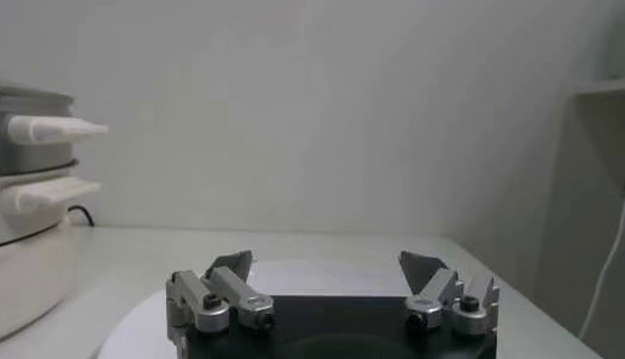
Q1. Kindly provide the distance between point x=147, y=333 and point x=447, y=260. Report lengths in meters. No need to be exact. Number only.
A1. 0.43

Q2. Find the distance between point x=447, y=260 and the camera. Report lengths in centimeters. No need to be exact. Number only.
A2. 59

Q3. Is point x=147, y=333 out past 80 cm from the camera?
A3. No.

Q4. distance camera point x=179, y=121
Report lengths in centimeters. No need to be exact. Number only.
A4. 67

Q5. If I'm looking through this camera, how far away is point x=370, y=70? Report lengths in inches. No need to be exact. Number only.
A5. 26

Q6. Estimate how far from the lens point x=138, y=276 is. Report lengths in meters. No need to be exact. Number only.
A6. 0.49

